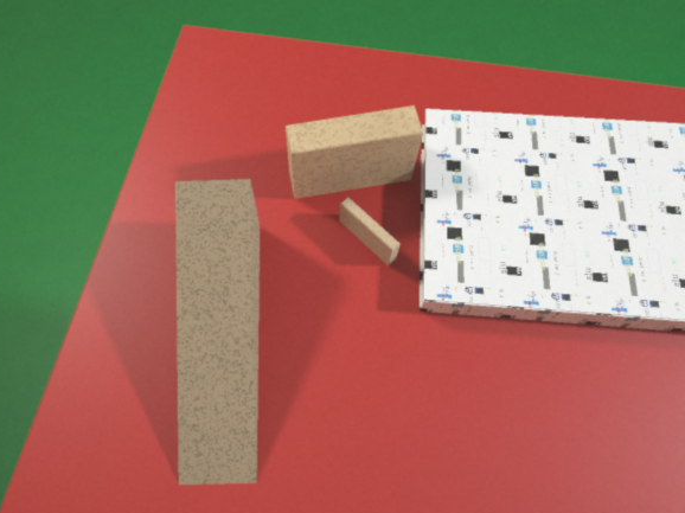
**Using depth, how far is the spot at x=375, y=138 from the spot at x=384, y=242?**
7.3 cm

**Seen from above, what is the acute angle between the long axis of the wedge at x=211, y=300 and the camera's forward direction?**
7°

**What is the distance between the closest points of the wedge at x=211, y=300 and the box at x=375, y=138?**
3.6 cm

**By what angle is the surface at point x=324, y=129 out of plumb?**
90°

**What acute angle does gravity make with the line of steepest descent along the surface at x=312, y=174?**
0°

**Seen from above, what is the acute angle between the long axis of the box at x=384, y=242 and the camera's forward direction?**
48°

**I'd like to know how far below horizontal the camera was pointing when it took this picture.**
64°

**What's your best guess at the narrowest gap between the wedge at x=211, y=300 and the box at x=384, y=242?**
6.1 cm

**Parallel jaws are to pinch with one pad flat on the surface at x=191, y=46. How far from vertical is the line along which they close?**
0°

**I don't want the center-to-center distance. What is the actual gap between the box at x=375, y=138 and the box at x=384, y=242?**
2.1 cm

